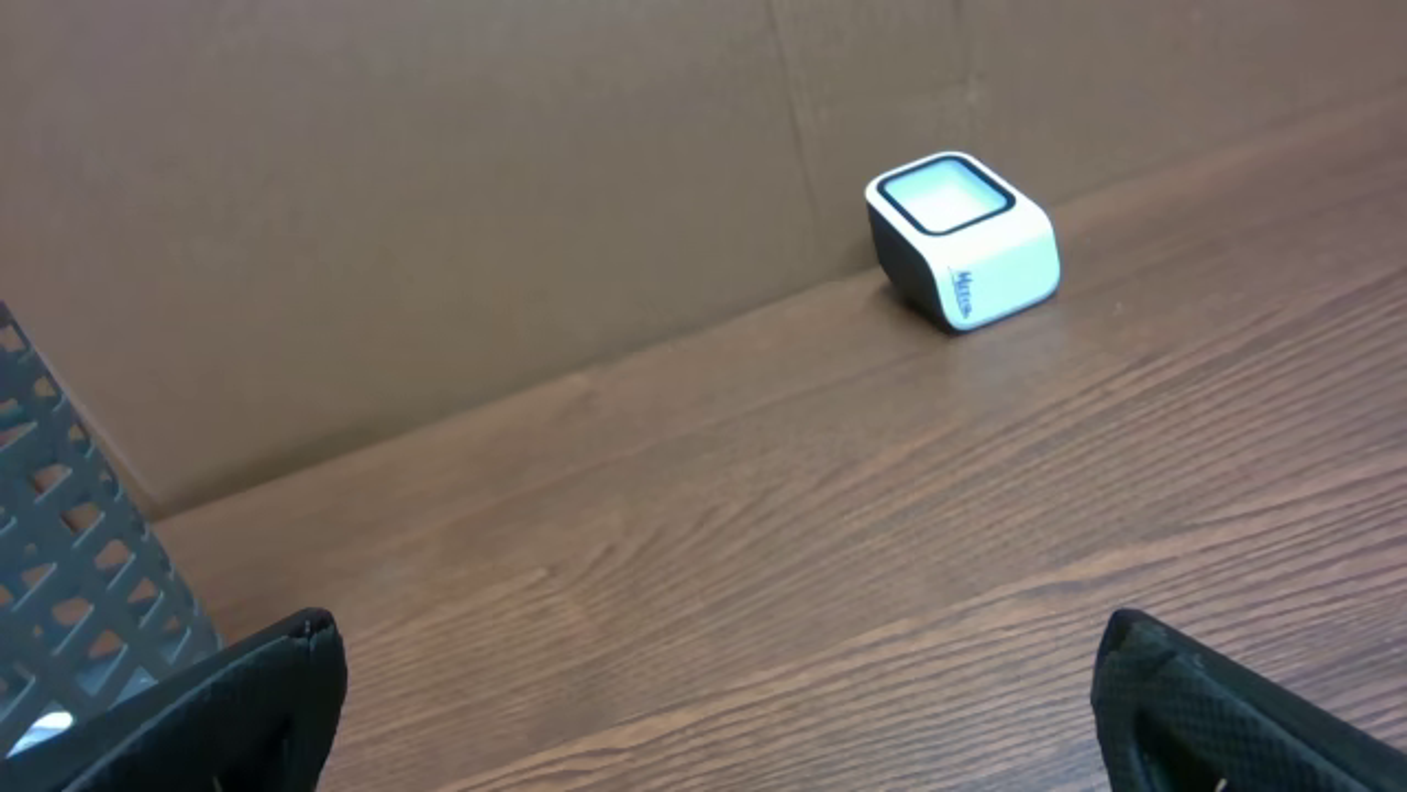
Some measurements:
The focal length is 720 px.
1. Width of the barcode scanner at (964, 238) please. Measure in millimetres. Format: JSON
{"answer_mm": 118}
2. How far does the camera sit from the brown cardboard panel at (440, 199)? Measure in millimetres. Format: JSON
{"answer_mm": 575}
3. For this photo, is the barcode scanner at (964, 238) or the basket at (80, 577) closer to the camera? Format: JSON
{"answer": "basket"}
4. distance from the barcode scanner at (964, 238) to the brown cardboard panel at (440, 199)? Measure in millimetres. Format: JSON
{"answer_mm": 403}
